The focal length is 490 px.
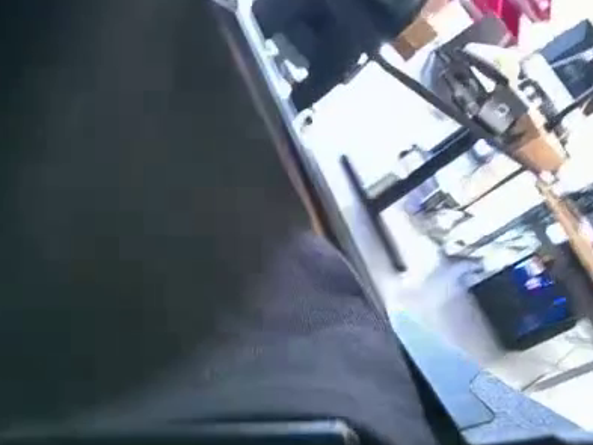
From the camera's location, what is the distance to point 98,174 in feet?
0.487

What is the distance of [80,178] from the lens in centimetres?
14.9

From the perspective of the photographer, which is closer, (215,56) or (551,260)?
(215,56)

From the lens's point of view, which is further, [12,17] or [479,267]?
[479,267]

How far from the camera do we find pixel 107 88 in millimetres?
154

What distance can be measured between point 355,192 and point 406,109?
0.868 m

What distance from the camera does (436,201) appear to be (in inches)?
117.33

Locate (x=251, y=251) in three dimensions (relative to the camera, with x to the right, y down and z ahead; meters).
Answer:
(-0.012, 0.008, 0.137)

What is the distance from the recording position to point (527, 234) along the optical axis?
292.3 centimetres

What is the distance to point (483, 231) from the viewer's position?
3.036m

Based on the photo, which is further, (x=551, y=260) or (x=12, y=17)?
(x=551, y=260)

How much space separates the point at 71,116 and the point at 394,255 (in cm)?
226.6

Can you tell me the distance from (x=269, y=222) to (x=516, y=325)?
2893mm

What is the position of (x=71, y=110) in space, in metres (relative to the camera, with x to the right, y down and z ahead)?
(-0.067, -0.033, 0.153)

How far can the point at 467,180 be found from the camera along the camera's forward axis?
3.199 meters

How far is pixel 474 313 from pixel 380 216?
0.826m

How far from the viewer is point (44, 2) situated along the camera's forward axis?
6.31 inches

